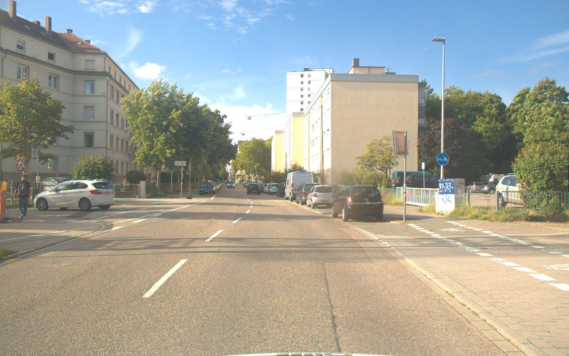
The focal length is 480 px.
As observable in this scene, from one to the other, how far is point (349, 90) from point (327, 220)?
4890 centimetres

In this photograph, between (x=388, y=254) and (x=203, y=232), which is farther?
(x=203, y=232)

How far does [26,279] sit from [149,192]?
131 ft

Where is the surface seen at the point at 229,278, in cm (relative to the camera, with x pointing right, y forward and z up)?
(-93, 745, -154)

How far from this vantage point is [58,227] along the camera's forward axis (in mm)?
16321

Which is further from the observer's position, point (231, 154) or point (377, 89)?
point (231, 154)

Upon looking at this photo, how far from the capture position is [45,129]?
103 feet

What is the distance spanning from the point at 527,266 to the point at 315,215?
16.0 metres

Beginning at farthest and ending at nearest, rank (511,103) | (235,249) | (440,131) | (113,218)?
(511,103), (440,131), (113,218), (235,249)

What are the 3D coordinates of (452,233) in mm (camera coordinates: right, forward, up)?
(5017, 14740, -1701)

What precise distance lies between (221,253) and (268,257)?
109 cm

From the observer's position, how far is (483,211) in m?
19.7

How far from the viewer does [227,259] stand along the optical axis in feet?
30.4

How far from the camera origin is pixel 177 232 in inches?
580

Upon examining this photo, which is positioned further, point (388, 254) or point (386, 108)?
point (386, 108)

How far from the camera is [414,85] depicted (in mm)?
67644

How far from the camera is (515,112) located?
70148 mm

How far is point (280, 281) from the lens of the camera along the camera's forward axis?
7.30 metres

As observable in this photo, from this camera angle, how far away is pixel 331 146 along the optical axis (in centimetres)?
6687

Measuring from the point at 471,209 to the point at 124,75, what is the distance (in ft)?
195

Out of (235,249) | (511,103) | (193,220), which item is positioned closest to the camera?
(235,249)

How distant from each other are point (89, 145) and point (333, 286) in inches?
2270

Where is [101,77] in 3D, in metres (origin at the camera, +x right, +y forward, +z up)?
(-22.64, 57.77, 11.20)
